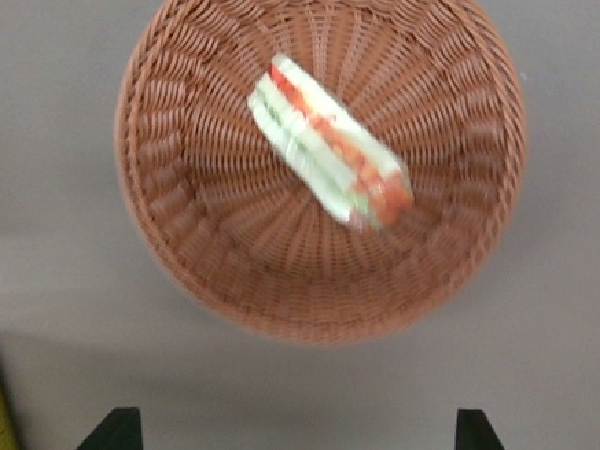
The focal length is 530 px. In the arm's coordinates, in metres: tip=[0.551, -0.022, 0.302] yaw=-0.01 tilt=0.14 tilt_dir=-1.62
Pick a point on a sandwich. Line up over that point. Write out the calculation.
Sandwich: pixel (328, 159)
Where the gripper would land: (327, 203)
Offset right in the image ~ 0.004 m
Offset up in the image ~ 0.050 m
Image right, in the arm's axes = (cos(yaw), sin(yaw)) = (cos(-0.01), sin(-0.01)) = (1.000, -0.010)
Image up, in the arm's axes = (-sin(yaw), cos(yaw)) = (0.010, 1.000)
Move = offset right * image right + offset up * image up = 0.004 * (1.000, -0.010) + 0.050 * (0.010, 1.000) = (0.005, 0.050) m
Goal = tip + move = (0.551, -0.022) + (0.005, 0.050) = (0.556, 0.028) m
Distance to move = sqrt(0.005**2 + 0.050**2) = 0.050 m
Already lined up (within 0.02 m)? 0.050 >= 0.02, so no
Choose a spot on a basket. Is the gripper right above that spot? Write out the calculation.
Basket: pixel (176, 225)
Where the gripper would land: (327, 203)
Offset right in the image ~ -0.118 m
Offset up in the image ~ -0.010 m
Image right, in the arm's axes = (cos(yaw), sin(yaw)) = (cos(-0.01), sin(-0.01)) = (1.000, -0.010)
Image up, in the arm's axes = (-sin(yaw), cos(yaw)) = (0.010, 1.000)
Move = offset right * image right + offset up * image up = -0.118 * (1.000, -0.010) + (-0.010) * (0.010, 1.000) = (-0.118, -0.009) m
Goal = tip + move = (0.551, -0.022) + (-0.118, -0.009) = (0.433, -0.031) m
Distance to move = sqrt((-0.118)**2 + (-0.009)**2) = 0.118 m
Lined up (within 0.02 m)? 0.118 >= 0.02, so no
